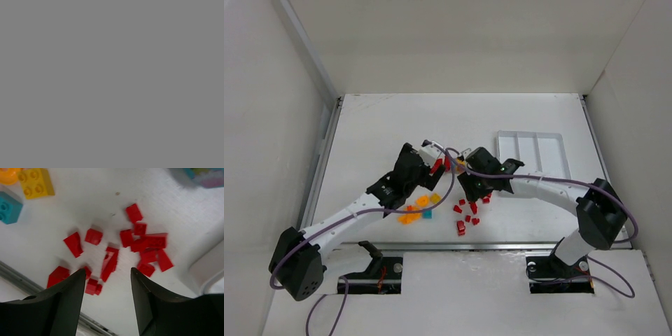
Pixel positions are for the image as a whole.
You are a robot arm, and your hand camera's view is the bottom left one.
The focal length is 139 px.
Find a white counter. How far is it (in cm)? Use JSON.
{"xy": [88, 201], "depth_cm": 18.4}
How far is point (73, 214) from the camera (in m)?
0.193
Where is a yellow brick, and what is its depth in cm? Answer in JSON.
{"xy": [36, 182], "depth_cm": 16.5}
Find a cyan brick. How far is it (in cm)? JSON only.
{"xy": [9, 207], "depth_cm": 18.1}
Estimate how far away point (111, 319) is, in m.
0.259
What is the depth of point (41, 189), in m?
0.164
